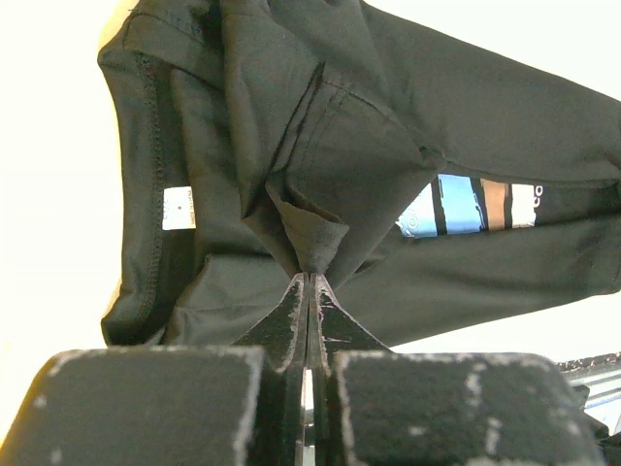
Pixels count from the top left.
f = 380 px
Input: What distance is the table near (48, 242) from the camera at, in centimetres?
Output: 19.4 centimetres
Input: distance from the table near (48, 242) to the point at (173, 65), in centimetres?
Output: 11.4 centimetres
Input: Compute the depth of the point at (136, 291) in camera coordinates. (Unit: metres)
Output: 0.218 metres
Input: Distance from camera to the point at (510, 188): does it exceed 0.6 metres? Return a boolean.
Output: false
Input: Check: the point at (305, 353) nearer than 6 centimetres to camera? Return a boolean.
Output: false
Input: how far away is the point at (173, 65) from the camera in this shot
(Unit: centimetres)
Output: 19.5 centimetres
